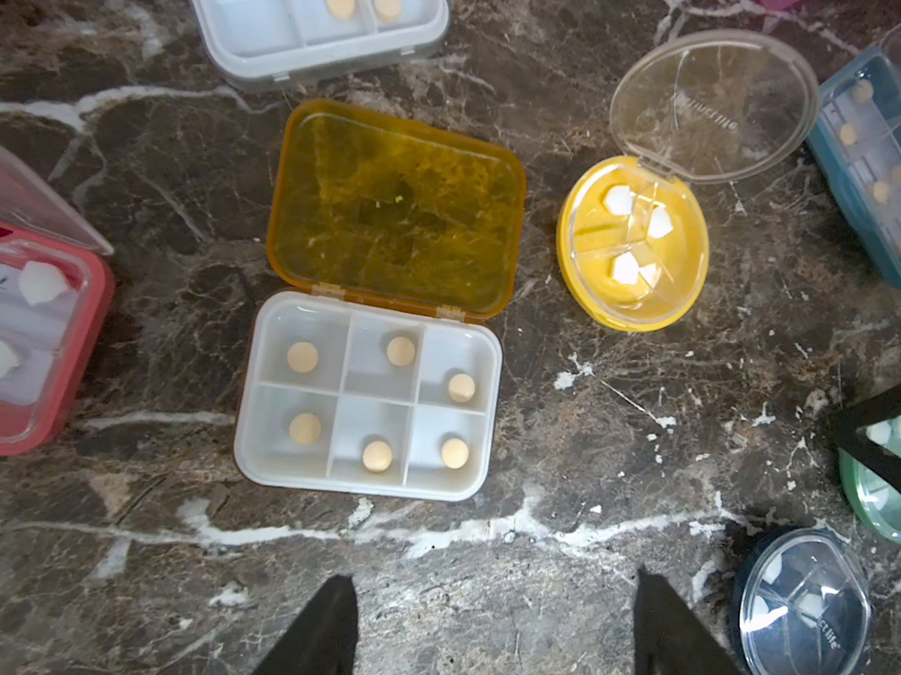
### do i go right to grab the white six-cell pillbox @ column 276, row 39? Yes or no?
No

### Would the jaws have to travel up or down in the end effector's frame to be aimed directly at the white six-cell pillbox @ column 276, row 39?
Up

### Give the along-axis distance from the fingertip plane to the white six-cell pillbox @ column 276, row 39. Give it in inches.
Approx. 5.9 in

